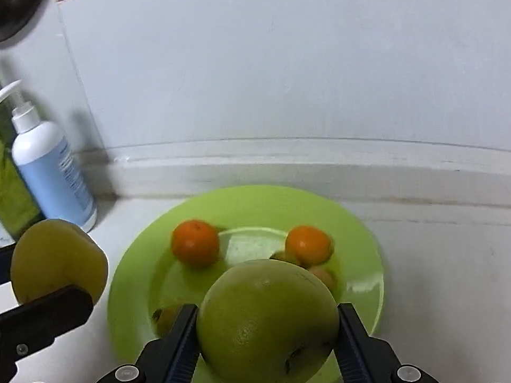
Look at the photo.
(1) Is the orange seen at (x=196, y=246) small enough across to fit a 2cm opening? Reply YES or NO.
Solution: NO
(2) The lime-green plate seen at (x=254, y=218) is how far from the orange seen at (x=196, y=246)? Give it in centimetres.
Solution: 7.1
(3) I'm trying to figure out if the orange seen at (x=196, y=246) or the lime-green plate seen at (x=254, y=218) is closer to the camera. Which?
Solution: orange
